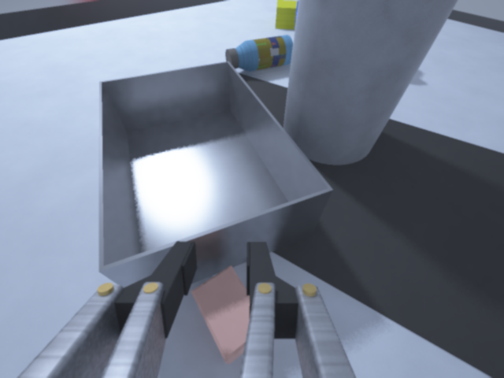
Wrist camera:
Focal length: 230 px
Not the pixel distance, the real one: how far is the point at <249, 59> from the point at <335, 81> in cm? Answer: 22.8
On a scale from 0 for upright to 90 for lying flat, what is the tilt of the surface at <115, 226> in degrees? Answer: 0
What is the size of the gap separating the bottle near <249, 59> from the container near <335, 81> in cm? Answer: 12.3
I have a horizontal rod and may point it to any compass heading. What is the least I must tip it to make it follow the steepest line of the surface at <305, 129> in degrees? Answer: 89
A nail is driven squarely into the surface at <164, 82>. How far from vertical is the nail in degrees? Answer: 90
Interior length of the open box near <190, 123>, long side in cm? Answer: 20.8
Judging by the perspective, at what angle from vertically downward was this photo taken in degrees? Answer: 39
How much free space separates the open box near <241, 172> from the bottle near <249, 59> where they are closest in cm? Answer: 9.7
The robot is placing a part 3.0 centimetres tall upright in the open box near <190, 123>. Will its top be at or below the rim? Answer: yep
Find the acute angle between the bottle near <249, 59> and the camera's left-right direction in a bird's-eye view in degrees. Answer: 23
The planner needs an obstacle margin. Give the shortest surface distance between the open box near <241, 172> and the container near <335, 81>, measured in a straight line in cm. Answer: 3.8
